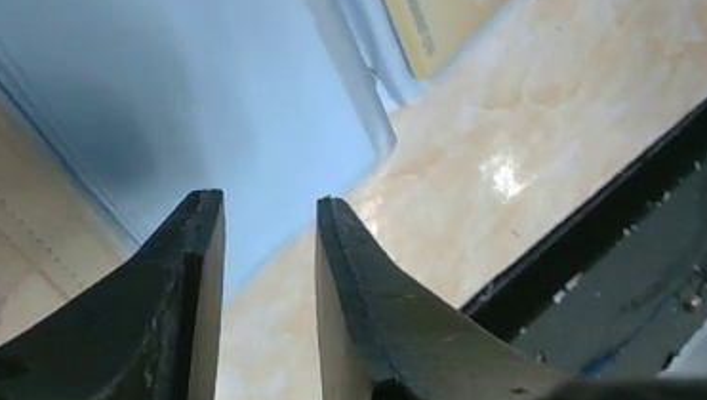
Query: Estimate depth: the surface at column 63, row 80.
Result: 13.3 cm.
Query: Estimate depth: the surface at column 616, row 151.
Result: 30.9 cm.
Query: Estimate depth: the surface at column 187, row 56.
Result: 14.4 cm.
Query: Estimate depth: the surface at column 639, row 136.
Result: 31.9 cm.
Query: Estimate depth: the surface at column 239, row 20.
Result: 14.8 cm.
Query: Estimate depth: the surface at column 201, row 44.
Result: 14.5 cm.
